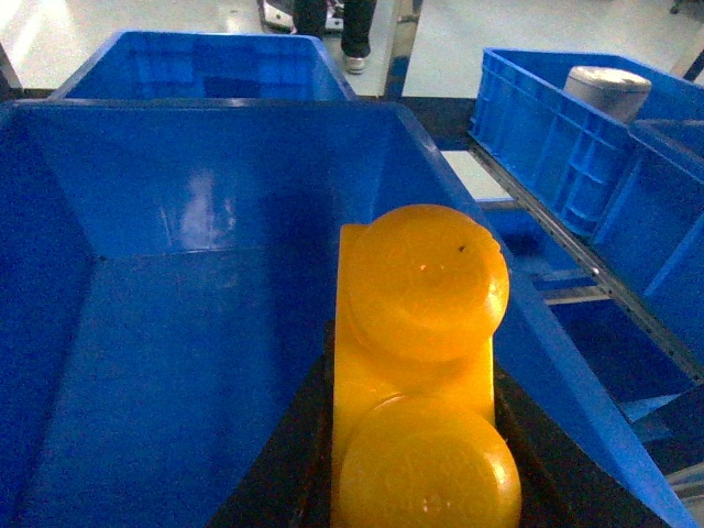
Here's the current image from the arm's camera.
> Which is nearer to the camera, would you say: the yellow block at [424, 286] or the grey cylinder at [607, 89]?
The yellow block, I think.
